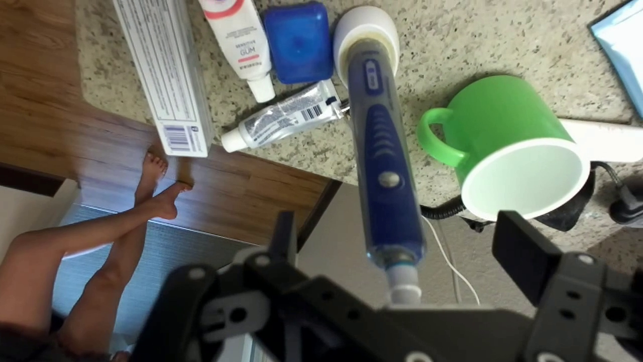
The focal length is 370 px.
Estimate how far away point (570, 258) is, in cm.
11.7
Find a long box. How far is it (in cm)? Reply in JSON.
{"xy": [164, 65], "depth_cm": 24.4}
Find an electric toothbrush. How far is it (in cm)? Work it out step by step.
Position in the image: (384, 146)
Opposite edges: (358, 176), (410, 170)
Span in pixels = √((410 − 358)² + (176 − 170)²) = 52 px
True span ≈ 2.3 cm
Distance from the camera = focal length × true span / span in pixels = 370 × 2.3 / 52 = 16.4 cm
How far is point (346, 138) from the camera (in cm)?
32.6
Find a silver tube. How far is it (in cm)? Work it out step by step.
Position in the image: (286, 118)
Opposite edges: (221, 139), (337, 97)
Span in pixels = √((337 − 221)² + (139 − 97)²) = 123 px
True span ≈ 10.1 cm
Distance from the camera = focal length × true span / span in pixels = 370 × 10.1 / 123 = 30.4 cm
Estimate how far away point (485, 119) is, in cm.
24.5
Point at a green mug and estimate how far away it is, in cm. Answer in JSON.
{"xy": [504, 110], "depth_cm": 24.2}
